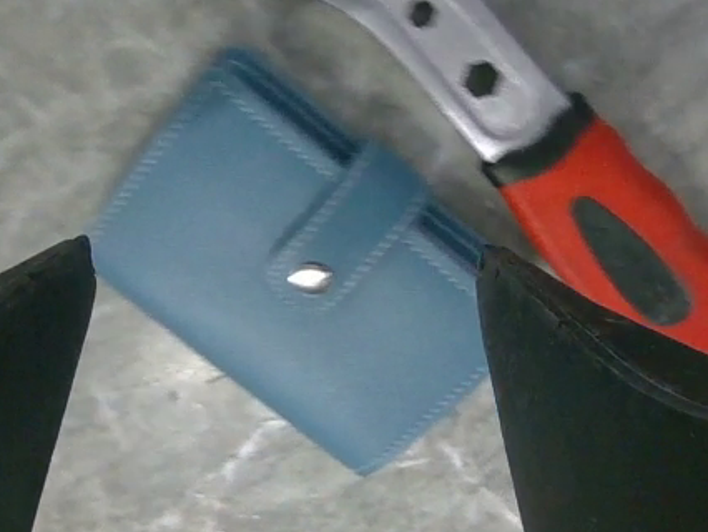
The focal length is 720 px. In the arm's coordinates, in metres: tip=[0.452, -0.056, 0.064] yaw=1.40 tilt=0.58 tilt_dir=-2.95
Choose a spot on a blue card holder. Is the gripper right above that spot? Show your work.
Blue card holder: at (273, 236)
Where the gripper would land: (312, 205)
Error right in the image: about -0.010 m
Error up in the image: about -0.010 m
Image right, in the arm's axes = (cos(yaw), sin(yaw)) = (cos(1.40), sin(1.40)) = (0.170, 0.985)
Image up, in the arm's axes = (-sin(yaw), cos(yaw)) = (-0.985, 0.170)
Move = error right * image right + error up * image up = -0.010 * (0.170, 0.985) + (-0.010) * (-0.985, 0.170) = (0.008, -0.012) m
Target = tip + move = (0.452, -0.056) + (0.008, -0.012) = (0.460, -0.068) m
Length of the move = sqrt(0.008^2 + (-0.012)^2) = 0.014 m
Lined up (within 0.02 m)? 0.014 < 0.02, so yes
